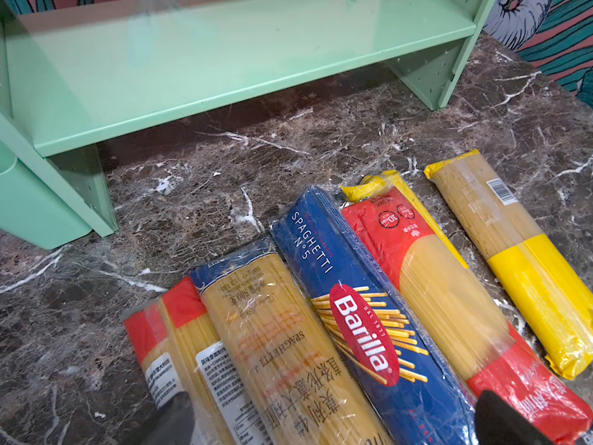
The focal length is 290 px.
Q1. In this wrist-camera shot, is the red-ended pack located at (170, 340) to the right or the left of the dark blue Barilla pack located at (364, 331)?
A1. left

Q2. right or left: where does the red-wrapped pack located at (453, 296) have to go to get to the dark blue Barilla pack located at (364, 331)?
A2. left

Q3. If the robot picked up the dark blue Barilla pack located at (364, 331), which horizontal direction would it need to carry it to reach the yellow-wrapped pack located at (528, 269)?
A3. right

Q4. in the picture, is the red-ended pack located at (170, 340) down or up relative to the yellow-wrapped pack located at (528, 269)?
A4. down

